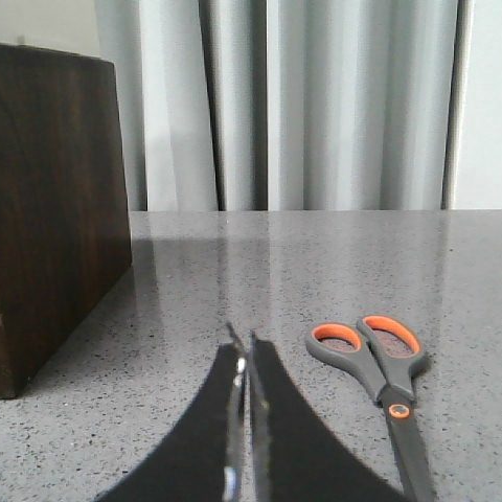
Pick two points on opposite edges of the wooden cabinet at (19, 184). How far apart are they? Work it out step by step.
True size ≈ 21.2 cm
Opposite edges: (19, 46), (19, 394)
Size in pixels = 394 - 46 = 348 px
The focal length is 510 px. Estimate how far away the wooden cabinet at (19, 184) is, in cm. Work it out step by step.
Distance from the camera = focal length × true size / size in pixels = 510 × 21.2 / 348 = 31.1 cm
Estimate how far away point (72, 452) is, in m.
0.268
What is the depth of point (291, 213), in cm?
74.4
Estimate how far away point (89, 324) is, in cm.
40.8
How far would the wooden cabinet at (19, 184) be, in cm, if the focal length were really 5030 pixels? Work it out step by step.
Distance from the camera = focal length × true size / size in pixels = 5030 × 21.2 / 348 = 306.4 cm
